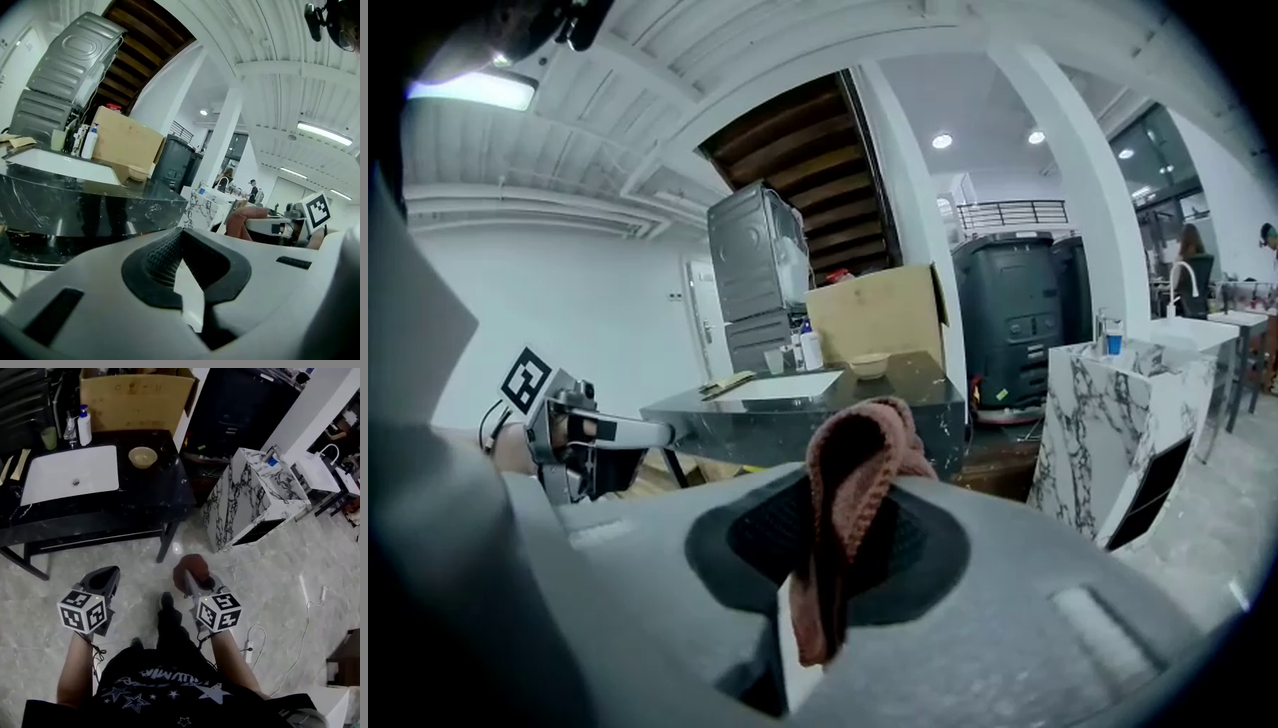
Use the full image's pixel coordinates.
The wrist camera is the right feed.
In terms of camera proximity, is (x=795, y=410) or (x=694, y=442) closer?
(x=795, y=410)

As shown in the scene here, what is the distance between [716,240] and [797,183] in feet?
3.40

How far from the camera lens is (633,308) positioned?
184.9 cm

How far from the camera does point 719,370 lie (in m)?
2.90

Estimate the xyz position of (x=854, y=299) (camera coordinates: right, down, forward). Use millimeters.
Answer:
(109, -240, 837)

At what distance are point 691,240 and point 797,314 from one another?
255.0 centimetres

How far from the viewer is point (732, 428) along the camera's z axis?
1.595 feet

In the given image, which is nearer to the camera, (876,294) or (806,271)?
(876,294)

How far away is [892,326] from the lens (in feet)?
2.72

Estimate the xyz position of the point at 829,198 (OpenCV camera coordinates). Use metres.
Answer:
(0.017, -1.546, 1.784)

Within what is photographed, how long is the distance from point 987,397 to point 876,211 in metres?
1.96

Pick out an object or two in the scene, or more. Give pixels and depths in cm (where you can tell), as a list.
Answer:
- cloth [845, 482]
- bowl [869, 366]: 53.9 cm

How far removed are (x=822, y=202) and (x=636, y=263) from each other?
2.17 meters

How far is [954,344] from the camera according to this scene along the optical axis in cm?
92.6

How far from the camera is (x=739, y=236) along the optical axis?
1189 mm

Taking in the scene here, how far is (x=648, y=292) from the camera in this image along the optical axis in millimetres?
2017

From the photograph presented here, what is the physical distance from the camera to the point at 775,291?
1.20 meters

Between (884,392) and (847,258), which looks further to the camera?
(847,258)
